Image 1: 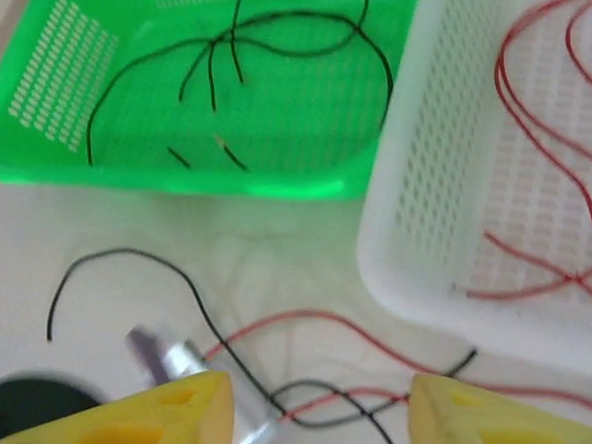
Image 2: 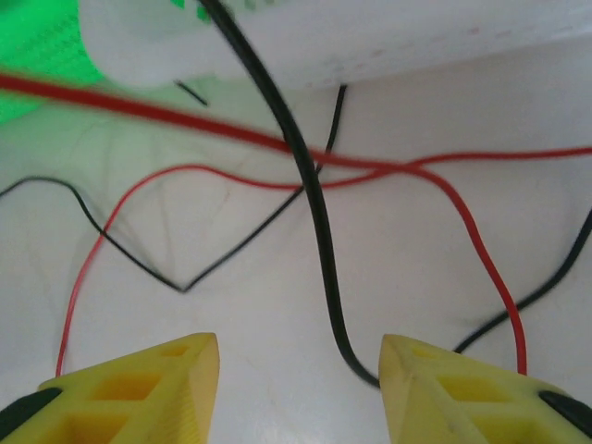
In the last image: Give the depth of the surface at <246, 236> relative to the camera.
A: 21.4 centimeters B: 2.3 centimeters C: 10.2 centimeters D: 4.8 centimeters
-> A
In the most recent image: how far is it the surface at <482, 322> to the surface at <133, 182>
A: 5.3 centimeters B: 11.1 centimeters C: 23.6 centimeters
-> C
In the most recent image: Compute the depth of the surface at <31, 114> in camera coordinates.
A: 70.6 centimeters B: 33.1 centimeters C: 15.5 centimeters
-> B
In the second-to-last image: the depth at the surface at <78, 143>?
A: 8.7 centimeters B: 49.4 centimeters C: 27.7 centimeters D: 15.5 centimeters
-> B
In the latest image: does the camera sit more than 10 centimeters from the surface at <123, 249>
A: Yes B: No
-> A
